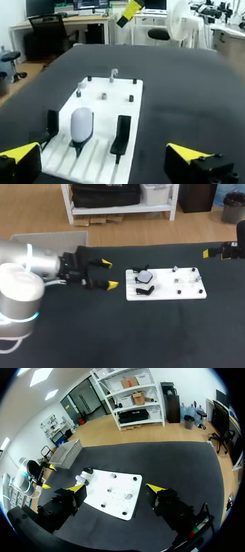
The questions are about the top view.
Quick question, how long is the case at x=82, y=121?
a) 2 in
b) 4 in
Answer: a)
Please tell me the depth of the case at x=82, y=121 as seen from the camera.
a) 5 in
b) 17 in
c) 10 in
d) 29 in
Answer: c)
